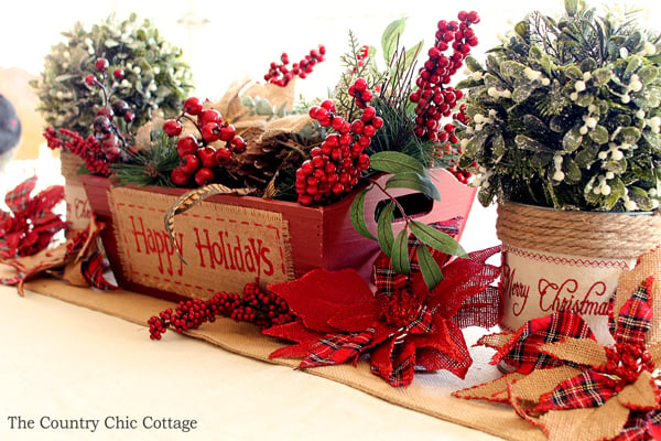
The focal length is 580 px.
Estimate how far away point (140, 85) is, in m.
1.005
